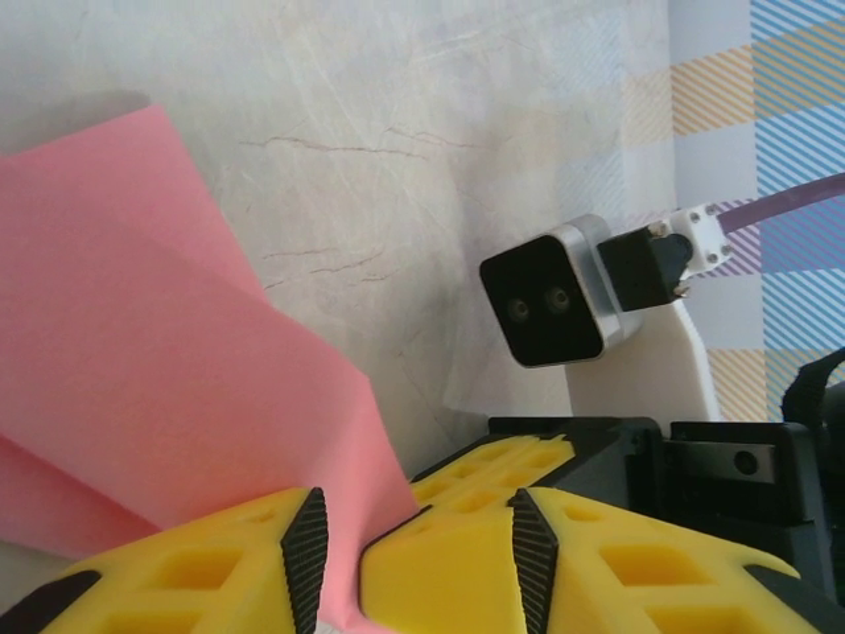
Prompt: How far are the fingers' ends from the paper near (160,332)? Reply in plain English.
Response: The fingertips are 5.8 cm from the paper near (160,332).

